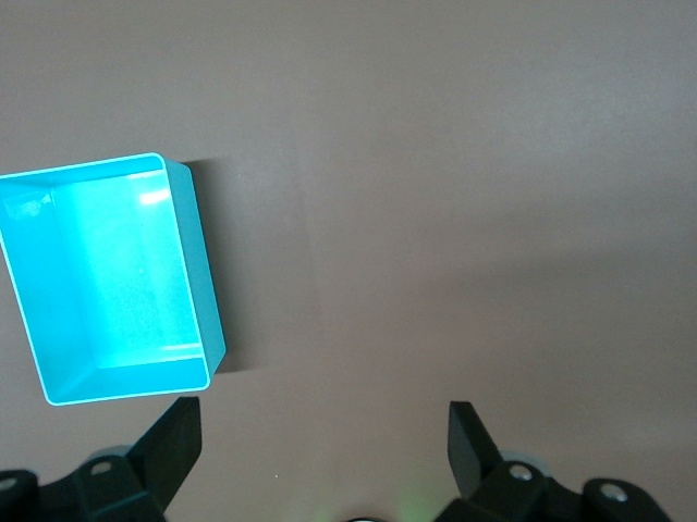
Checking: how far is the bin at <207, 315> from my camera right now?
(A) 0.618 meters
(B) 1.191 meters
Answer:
A
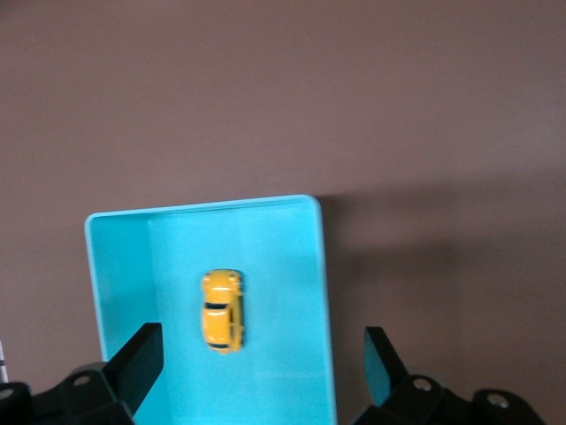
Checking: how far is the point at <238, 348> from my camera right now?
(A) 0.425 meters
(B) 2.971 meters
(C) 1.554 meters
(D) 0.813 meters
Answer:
A
